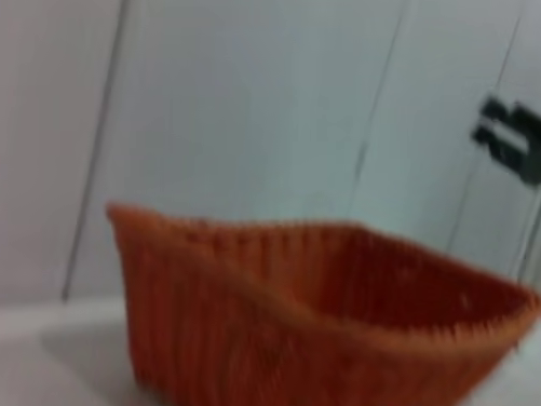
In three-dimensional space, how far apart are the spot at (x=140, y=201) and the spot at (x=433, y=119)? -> 0.454 m
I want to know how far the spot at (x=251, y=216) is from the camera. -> 0.671 m
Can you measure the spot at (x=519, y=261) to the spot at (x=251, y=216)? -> 0.726 m
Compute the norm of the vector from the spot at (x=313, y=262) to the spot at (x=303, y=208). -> 0.162 m
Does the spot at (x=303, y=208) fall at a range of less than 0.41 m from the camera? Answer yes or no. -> No
